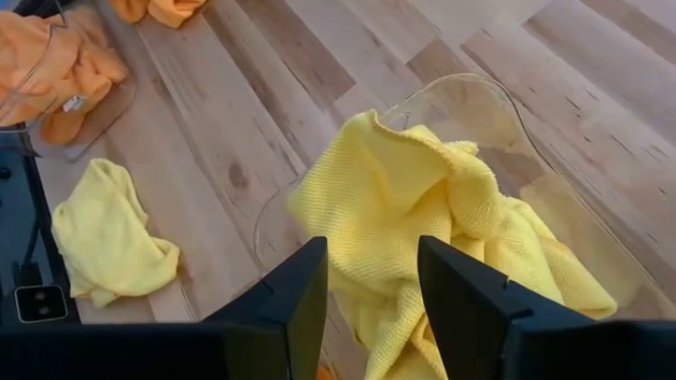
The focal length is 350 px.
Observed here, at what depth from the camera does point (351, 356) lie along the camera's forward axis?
28.4cm

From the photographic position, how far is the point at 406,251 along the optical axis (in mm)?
181

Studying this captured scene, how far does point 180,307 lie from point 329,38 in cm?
31.6

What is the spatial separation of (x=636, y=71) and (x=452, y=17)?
0.494ft

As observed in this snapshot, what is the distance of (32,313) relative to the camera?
0.366 meters

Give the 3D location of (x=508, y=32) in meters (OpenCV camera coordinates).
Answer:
(0.147, -0.135, 0.295)

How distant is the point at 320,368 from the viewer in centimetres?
28.3

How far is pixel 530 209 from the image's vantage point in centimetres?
23.7

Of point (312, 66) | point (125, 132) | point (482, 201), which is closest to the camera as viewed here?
point (482, 201)

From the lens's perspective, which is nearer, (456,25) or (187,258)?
(456,25)

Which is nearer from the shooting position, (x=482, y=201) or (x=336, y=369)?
(x=482, y=201)

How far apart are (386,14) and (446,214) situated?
246 millimetres

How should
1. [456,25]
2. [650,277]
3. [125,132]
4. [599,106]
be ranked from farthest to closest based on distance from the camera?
1. [125,132]
2. [456,25]
3. [599,106]
4. [650,277]

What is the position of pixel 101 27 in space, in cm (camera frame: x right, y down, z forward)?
(-34.7, -23.8, 51.2)

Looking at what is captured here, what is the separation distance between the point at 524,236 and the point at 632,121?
0.150 meters

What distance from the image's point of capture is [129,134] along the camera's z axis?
44.0cm

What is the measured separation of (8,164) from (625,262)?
2.412 feet

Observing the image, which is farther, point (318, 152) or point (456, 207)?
point (318, 152)

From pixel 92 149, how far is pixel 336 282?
0.421 metres

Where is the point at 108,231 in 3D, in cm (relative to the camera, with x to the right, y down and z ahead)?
(-24.6, 4.5, 37.4)

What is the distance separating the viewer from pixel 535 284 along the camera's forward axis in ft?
0.569

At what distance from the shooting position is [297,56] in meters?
0.371

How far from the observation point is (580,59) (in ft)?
0.886
